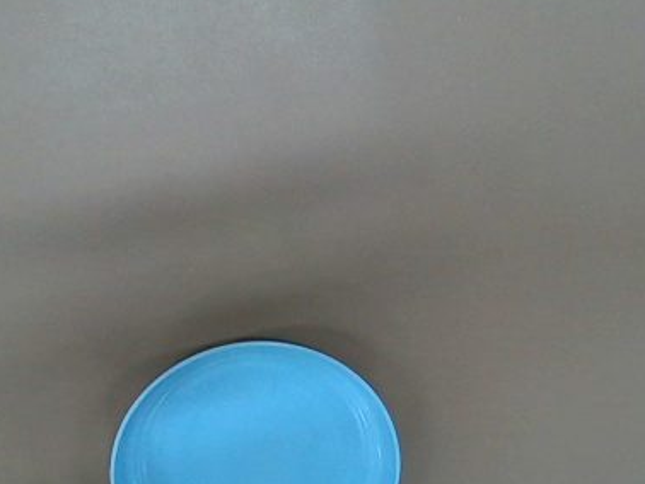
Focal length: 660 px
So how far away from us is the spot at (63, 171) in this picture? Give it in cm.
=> Around 39.6 cm.
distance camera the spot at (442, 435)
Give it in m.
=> Around 0.482 m.
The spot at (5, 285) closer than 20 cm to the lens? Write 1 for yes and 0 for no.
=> 0
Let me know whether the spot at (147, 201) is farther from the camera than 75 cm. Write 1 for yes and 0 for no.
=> 0
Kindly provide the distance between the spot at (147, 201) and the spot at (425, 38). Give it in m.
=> Around 0.197 m.
